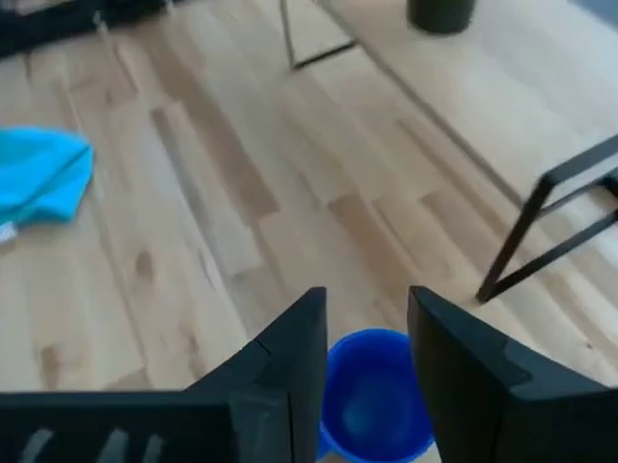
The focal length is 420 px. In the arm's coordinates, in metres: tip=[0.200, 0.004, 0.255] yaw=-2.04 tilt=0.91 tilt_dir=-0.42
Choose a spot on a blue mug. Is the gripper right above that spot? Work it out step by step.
Blue mug: at (366, 401)
Spot straight below the gripper: (369, 431)
Gap right in the image: about -0.002 m
Gap up in the image: about 0.024 m
Image right, in the arm's axes = (cos(yaw), sin(yaw)) = (cos(-2.04), sin(-2.04)) = (-0.452, -0.892)
Image up, in the arm's axes = (-sin(yaw), cos(yaw)) = (0.892, -0.452)
Move = gap right * image right + gap up * image up = -0.002 * (-0.452, -0.892) + 0.024 * (0.892, -0.452) = (0.022, -0.009) m
Goal = tip + move = (0.200, 0.004) + (0.022, -0.009) = (0.222, -0.005) m
Length of the move = sqrt(0.022^2 + (-0.009)^2) = 0.024 m
Lined up (within 0.02 m)? 0.024 >= 0.02, so no
